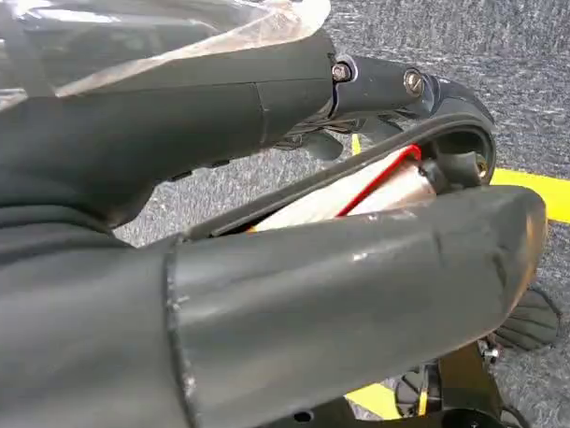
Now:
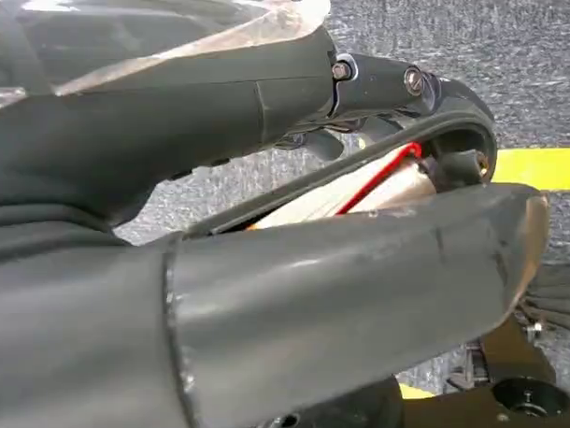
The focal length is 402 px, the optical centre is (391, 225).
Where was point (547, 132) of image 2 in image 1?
[536, 158]
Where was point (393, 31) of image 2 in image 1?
[404, 27]
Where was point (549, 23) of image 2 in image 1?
[558, 53]
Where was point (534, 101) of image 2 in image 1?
[529, 126]
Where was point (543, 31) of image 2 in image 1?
[550, 59]
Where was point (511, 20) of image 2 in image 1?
[521, 41]
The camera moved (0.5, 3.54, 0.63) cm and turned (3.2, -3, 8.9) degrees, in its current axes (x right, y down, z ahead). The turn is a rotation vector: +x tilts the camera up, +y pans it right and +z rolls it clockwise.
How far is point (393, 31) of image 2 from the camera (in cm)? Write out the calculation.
In image 1: (404, 27)
Lens distortion: small
Corrected for the turn = (404, 27) rotated by (-3.2, 3, -8.9) degrees = (396, 53)
Parallax in y = 53 - 31 = 22 px
Pixels from centre = 53 - 225 = -172 px
Depth = (focal length · move down - pixels from centre · move ahead) / parallax = (402 · 3.54 - (-172) · 0.63) / 22 = (1423.08 - (-108.36)) / 22 = 1531.44 / 22 = 69.6 cm
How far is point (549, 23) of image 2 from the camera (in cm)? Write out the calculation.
In image 1: (558, 53)
Lens distortion: small
Corrected for the turn = (558, 53) rotated by (-3.2, 3, -8.9) degrees = (552, 50)
Parallax in y = 50 - 23 = 27 px
Pixels from centre = 50 - 225 = -175 px
Depth = (focal length · move down - pixels from centre · move ahead) / parallax = (402 · 3.54 - (-175) · 0.63) / 27 = (1423.08 - (-110.25)) / 27 = 1533.33 / 27 = 56.8 cm
